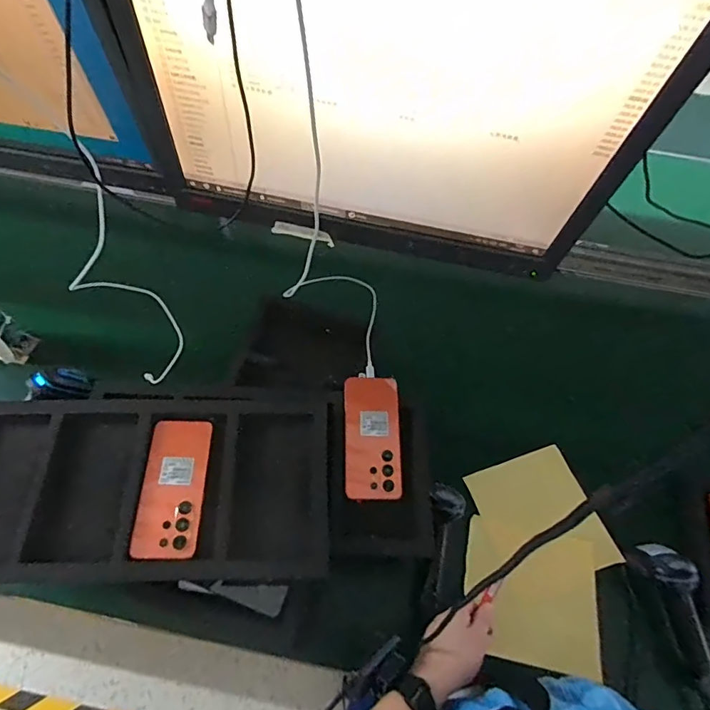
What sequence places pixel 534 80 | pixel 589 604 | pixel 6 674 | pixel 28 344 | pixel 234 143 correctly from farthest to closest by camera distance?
pixel 6 674 > pixel 28 344 > pixel 589 604 > pixel 234 143 > pixel 534 80

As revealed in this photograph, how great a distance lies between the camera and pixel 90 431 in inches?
23.55

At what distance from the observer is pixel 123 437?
60.7 centimetres

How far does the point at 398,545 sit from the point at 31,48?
25.17 inches

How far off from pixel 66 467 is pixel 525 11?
659 mm

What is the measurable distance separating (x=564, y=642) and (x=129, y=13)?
34.12 inches

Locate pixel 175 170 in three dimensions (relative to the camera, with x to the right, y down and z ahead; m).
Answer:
(-0.168, -0.172, 0.421)

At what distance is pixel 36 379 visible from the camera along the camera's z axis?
708mm

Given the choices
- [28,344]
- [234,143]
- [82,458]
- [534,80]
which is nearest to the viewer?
[534,80]

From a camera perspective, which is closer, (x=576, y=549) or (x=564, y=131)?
(x=564, y=131)

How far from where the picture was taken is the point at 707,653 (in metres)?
0.644

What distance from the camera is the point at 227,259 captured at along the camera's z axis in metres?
0.750

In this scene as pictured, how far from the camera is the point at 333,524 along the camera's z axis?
61.7 cm

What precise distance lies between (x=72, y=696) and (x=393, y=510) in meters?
1.114

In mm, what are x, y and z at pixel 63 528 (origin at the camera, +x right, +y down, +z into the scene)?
(-349, 205, 552)

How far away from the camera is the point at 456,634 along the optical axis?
1.776ft

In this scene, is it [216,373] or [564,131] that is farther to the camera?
[216,373]

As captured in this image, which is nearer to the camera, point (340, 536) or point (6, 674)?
point (340, 536)

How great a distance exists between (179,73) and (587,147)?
0.987 ft

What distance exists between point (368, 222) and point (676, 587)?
653 millimetres

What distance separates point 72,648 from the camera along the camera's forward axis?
121.0cm

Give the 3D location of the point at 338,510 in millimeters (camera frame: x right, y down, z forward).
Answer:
(-24, 204, 628)

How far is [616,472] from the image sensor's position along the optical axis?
0.805m
